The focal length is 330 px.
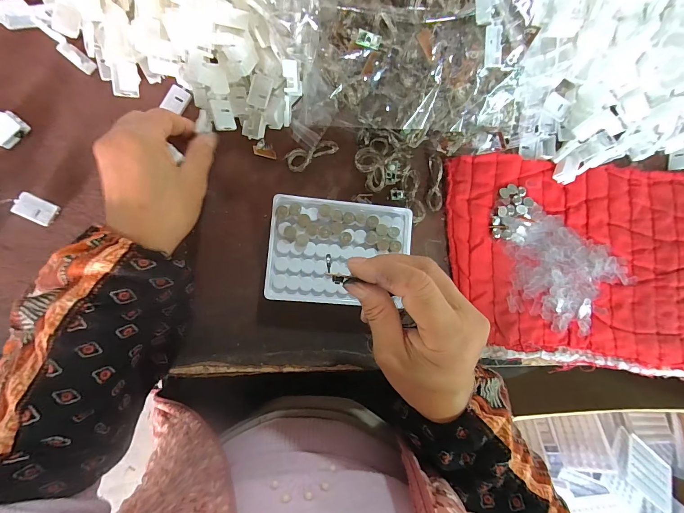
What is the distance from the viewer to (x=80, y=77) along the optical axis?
305 millimetres

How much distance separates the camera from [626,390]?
2.287 ft

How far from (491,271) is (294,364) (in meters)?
0.22

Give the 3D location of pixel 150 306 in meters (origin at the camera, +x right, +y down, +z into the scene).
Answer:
(-0.140, 0.036, 0.243)

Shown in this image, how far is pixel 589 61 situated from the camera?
0.34 meters

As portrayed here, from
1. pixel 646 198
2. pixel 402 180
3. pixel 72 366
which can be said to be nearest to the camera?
pixel 72 366

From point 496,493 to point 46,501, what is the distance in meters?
0.31

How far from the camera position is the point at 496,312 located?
1.134ft

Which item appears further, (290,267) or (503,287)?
(503,287)

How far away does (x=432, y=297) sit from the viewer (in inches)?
7.21

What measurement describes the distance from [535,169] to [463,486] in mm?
311

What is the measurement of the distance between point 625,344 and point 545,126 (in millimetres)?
253

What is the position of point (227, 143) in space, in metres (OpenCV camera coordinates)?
(-0.111, -0.108, 0.319)

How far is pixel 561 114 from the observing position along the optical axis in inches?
14.13

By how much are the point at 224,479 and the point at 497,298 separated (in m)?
0.30

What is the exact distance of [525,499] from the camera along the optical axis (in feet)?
0.83

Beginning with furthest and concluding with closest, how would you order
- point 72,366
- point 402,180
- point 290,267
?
point 402,180
point 290,267
point 72,366

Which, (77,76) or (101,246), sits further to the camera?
(77,76)

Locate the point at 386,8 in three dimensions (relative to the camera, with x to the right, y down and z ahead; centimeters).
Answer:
(3.4, -19.1, 25.6)

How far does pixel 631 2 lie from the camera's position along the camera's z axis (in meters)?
0.31

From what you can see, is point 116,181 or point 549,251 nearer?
point 116,181

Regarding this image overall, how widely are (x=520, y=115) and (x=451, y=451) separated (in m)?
0.34

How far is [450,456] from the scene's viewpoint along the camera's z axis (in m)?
0.23
